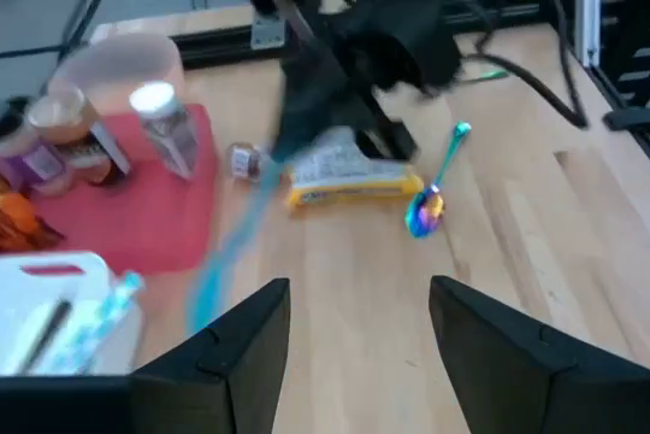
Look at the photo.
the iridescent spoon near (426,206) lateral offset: right by 9.5 centimeters
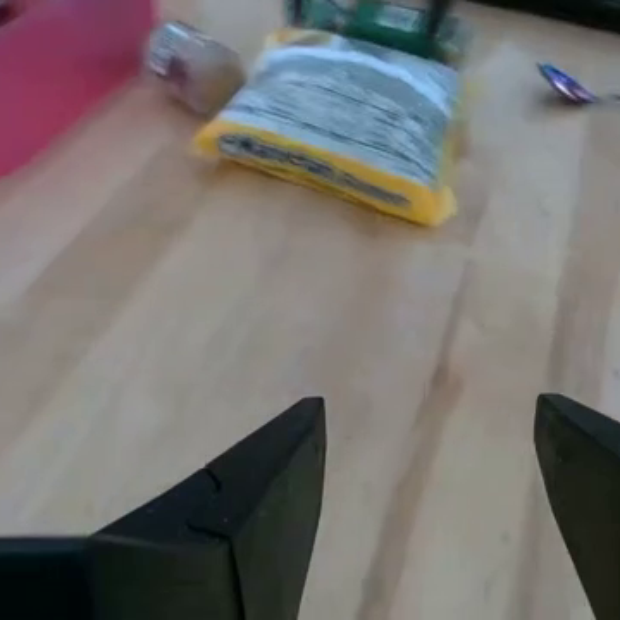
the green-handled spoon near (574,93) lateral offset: right by 12.5 centimeters
